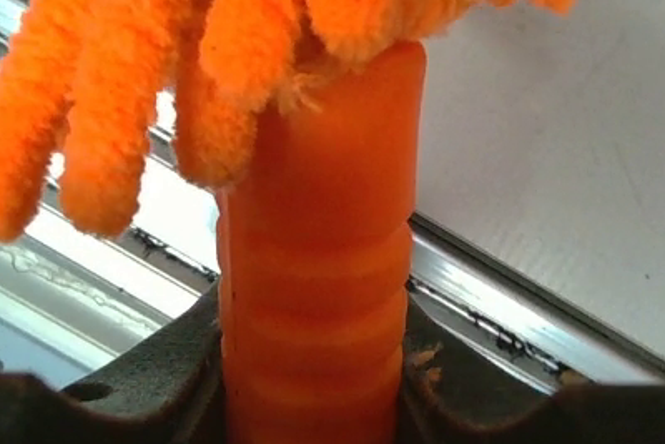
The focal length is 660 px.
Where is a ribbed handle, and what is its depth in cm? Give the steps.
Pixel: (313, 226)
Edges: (222, 309), (403, 323)
Apparent size = √((403 − 222)² + (323 − 309)²) = 182 px
Physical size ≈ 2.3 cm
Distance from the camera = focal length × physical size ÷ apparent size = 660 × 2.3 ÷ 182 = 8.3 cm
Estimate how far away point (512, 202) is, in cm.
17.7
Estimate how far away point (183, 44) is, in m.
0.066
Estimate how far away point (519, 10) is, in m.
0.163
